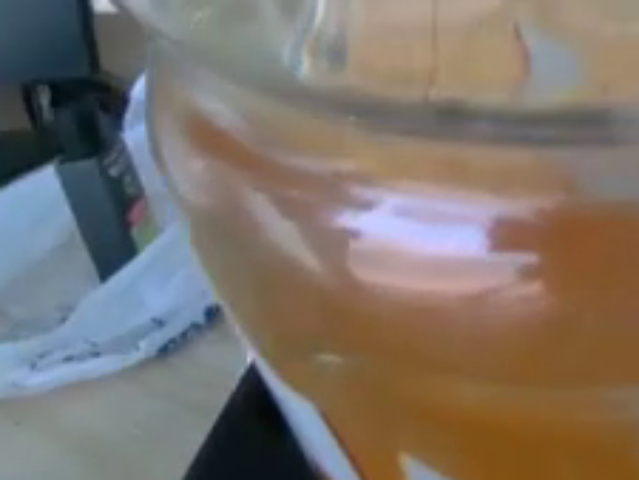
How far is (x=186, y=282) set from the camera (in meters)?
0.654

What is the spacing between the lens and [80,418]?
595 mm

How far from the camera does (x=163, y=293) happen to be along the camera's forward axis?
655 millimetres

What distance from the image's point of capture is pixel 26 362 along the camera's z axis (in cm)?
62.9
